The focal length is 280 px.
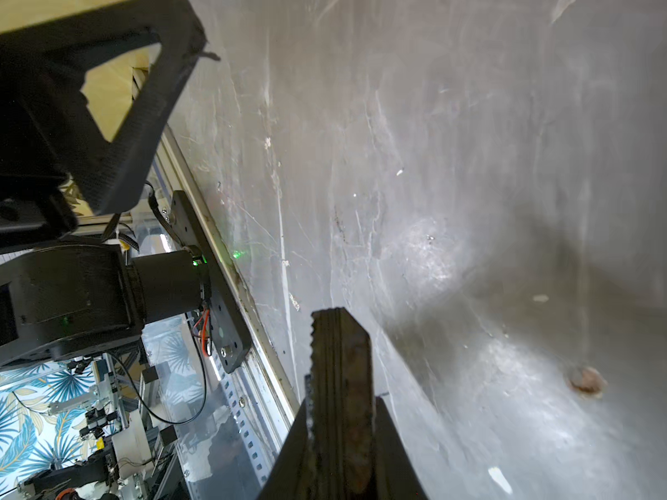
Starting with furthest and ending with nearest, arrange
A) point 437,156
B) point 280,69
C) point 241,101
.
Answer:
point 241,101 > point 280,69 > point 437,156

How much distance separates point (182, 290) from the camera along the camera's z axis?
28.6 centimetres

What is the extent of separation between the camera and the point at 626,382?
0.293 ft

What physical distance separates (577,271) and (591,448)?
0.059m

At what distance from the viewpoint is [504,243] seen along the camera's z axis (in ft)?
0.356

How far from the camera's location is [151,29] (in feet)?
0.328

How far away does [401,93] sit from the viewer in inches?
5.11

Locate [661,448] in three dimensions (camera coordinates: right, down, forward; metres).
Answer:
(0.102, 0.058, 0.086)

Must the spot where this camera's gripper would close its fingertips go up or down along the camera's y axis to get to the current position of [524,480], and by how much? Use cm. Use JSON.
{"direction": "down", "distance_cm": 3.8}

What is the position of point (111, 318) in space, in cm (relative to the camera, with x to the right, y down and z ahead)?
(-18.4, 5.3, 23.4)

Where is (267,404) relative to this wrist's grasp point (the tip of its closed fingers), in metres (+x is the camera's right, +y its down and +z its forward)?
(-0.064, 0.087, 0.173)

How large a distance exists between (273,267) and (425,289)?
13.2cm

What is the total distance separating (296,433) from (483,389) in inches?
3.64

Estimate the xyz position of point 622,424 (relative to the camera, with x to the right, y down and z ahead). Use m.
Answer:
(0.095, 0.054, 0.091)

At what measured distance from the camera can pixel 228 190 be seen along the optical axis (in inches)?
10.46

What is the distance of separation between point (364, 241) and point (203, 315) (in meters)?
0.238

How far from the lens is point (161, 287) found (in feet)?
0.900

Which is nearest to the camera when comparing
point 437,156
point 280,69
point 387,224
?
point 437,156

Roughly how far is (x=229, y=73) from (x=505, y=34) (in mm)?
212

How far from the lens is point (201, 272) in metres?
0.293

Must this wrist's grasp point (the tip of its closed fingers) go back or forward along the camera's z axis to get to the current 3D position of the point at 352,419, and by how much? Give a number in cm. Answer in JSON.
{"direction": "back", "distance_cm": 3.0}

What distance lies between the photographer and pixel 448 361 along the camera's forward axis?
131mm

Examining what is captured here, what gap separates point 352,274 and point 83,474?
36.57 inches

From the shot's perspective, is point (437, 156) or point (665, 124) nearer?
point (665, 124)

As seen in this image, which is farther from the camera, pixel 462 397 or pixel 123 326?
pixel 123 326

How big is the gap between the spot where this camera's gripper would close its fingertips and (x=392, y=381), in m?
0.072

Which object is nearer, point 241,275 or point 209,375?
point 241,275
